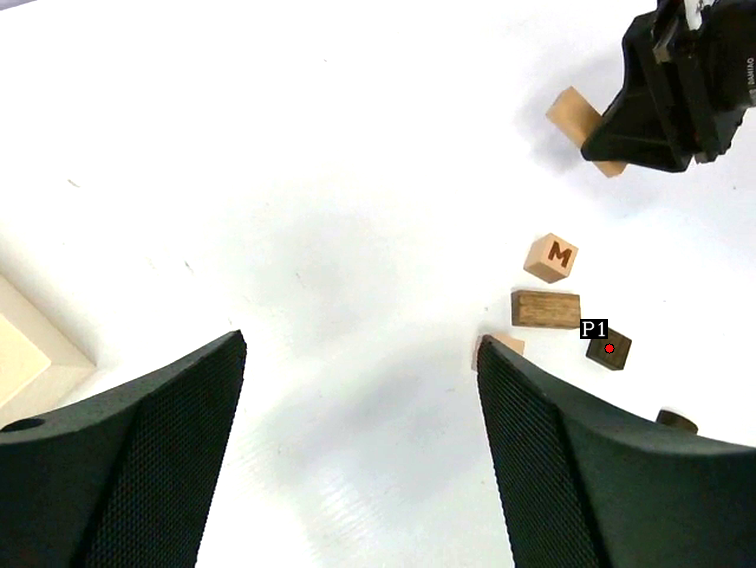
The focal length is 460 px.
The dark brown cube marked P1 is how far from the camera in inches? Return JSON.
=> {"answer_in": 15.9}
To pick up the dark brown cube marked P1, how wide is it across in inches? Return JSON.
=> {"answer_in": 1.4}
